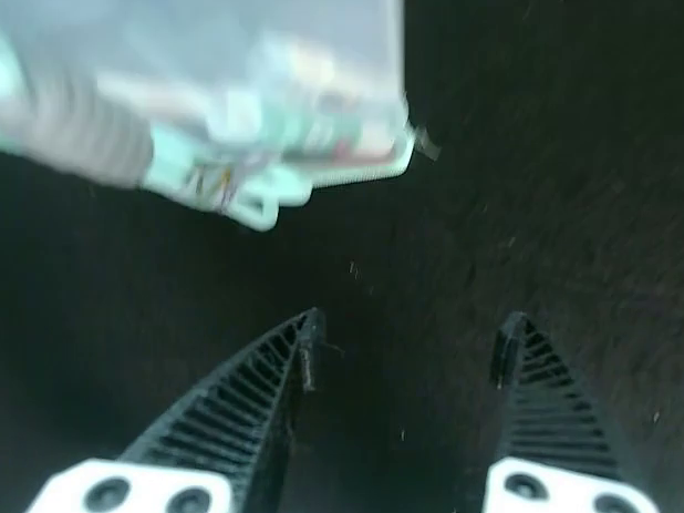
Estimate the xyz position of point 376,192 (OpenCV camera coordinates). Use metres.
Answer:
(0.020, -0.036, 0.284)

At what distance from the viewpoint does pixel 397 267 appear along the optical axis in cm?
28.3

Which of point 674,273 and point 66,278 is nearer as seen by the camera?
point 674,273

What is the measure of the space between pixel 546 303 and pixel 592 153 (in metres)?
0.080

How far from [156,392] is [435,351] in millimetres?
178

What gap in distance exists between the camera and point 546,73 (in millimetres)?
261

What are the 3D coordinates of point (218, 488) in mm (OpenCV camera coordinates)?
(-19, 35, 78)

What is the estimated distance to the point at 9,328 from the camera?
1.147 ft

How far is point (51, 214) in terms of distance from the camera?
0.339 meters

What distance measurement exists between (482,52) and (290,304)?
17.6 cm

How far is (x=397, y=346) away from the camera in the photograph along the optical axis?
0.933 feet

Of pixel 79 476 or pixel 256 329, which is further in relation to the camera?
pixel 256 329

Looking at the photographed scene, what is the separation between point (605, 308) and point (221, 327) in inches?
8.49

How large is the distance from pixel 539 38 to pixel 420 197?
0.102 meters

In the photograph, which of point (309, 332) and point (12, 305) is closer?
point (309, 332)

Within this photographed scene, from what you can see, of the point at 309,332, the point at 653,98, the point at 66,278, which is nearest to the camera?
the point at 309,332

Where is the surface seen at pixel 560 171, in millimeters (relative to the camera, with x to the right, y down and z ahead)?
(113, -44, 260)

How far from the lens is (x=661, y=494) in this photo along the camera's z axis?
25.3 centimetres

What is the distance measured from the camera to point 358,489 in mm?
293

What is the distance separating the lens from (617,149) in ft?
0.832

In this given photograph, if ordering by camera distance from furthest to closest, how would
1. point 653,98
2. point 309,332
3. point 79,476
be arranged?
point 653,98 > point 309,332 > point 79,476

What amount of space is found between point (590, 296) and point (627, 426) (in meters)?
0.068

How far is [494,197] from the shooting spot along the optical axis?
269mm
